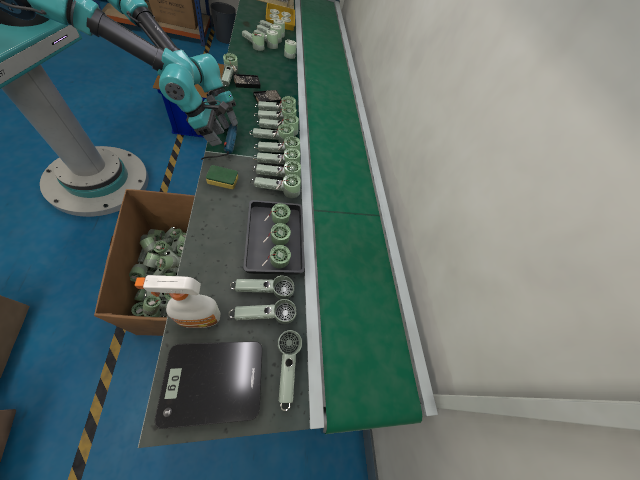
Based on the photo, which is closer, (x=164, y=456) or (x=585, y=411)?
(x=585, y=411)

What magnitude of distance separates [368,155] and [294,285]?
28.15 inches

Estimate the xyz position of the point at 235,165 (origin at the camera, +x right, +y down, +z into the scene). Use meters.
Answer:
(-0.319, -0.282, 0.962)

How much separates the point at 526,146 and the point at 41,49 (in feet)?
5.50

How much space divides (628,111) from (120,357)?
5.922ft

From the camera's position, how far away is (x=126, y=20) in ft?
7.87

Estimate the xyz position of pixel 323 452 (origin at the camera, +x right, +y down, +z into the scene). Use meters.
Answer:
(0.016, 0.997, 1.194)

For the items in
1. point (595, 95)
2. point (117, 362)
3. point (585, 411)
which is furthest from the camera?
point (117, 362)

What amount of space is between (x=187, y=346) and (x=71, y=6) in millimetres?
878

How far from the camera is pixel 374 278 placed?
2.798 ft

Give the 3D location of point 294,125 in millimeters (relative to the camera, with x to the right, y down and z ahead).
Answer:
(-107, -479, 1064)

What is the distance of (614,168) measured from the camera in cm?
41.3

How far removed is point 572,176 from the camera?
0.47 meters

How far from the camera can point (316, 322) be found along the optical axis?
73.3 centimetres

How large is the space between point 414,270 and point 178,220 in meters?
1.27

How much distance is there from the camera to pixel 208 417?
56.6 cm

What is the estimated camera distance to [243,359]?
63.6cm

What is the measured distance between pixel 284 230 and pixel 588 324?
723mm

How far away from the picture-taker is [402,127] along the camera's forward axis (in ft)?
3.53

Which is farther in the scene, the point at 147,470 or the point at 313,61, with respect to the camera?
the point at 313,61

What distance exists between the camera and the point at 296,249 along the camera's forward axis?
83.9 centimetres

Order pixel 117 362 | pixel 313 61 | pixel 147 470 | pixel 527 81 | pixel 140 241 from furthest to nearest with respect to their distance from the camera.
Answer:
pixel 313 61 → pixel 140 241 → pixel 117 362 → pixel 147 470 → pixel 527 81

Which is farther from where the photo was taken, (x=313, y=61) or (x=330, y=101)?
(x=313, y=61)
